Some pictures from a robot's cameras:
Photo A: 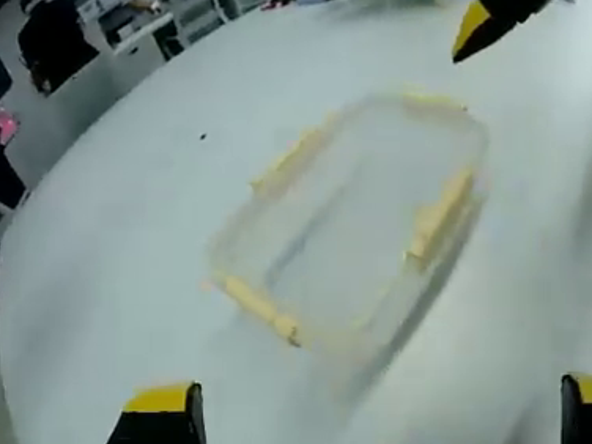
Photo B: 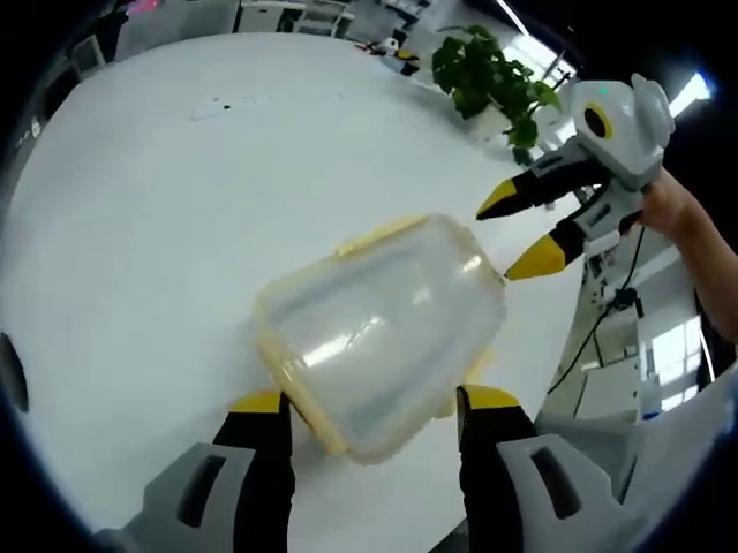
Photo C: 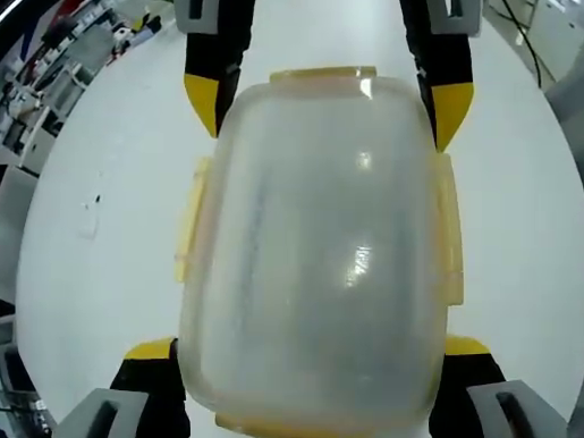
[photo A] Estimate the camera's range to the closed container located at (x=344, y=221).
~26.3cm
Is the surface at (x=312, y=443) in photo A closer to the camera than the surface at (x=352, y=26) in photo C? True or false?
true
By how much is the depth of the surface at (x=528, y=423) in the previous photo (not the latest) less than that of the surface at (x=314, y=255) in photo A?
19.2cm
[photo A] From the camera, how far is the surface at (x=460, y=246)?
~21.2cm
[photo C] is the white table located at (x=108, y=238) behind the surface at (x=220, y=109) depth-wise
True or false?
true
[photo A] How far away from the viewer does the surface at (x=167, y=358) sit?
~24.5cm
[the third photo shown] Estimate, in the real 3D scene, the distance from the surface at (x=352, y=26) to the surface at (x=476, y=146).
~23.3cm
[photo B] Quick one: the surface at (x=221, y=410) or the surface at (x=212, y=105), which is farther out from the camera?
the surface at (x=212, y=105)
